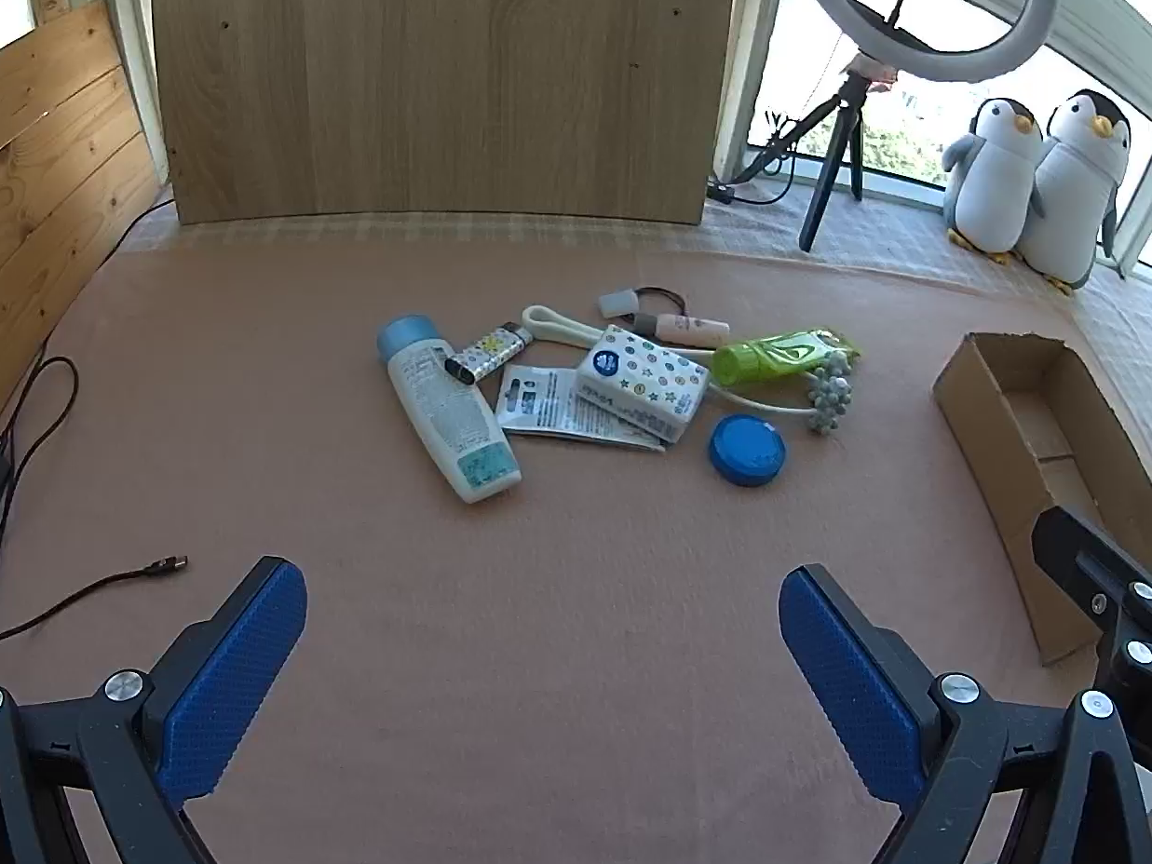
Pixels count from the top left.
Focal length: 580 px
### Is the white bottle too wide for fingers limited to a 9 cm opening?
No.

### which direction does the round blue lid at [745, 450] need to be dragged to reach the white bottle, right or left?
Left.

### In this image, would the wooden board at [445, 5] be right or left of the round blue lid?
Left.

